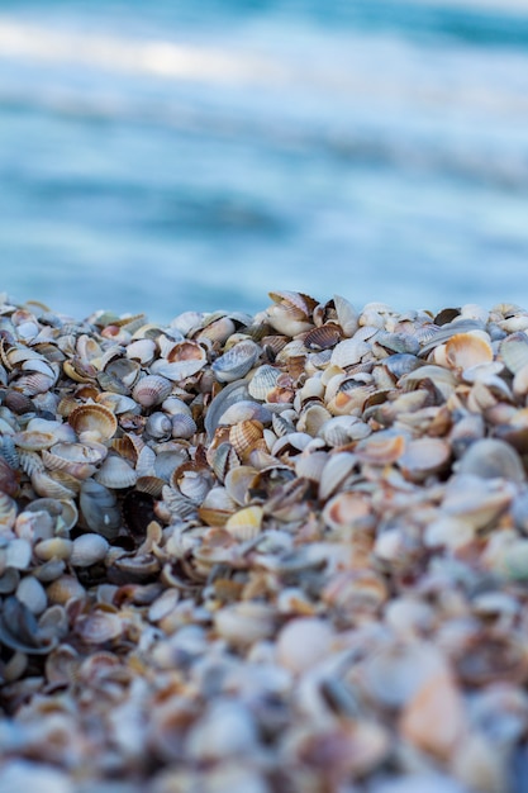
(1) Give me the width of the seashell at [434, 717], please. Use a full sentence.
Solution: To grasp the seashell at [434, 717], the gripper must open about 0.9 inches.
(2) How far does the brown seashell at [94, 422] sit from the clam shell at [100, 508]? Reply in plain English.
Solution: Straight-line distance, the clam shell at [100, 508] to the brown seashell at [94, 422]: 2.1 inches.
(3) How long is the clam shell at [100, 508] in actual size? Use a full sentence.
Solution: In real life, the clam shell at [100, 508] is about 1.0 inches long.
(4) Give me a length estimate for the white seashell at [236, 361]. Use a full sentence.
Solution: The span of the white seashell at [236, 361] along its longest direction is 1.0 inches.
(5) How long is the brown seashell at [94, 422] in reality? Use a full sentence.
Solution: At full length, the brown seashell at [94, 422] measures close to 0.9 inches.
